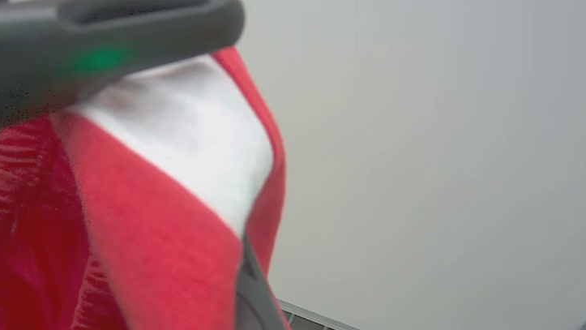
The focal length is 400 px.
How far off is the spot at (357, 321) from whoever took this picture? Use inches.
27.1 in

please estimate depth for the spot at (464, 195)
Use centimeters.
56.9 cm

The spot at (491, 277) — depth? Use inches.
23.5 in

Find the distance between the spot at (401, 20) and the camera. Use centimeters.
52.0 cm

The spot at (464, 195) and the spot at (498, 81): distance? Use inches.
5.8 in

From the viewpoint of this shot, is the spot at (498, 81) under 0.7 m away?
yes

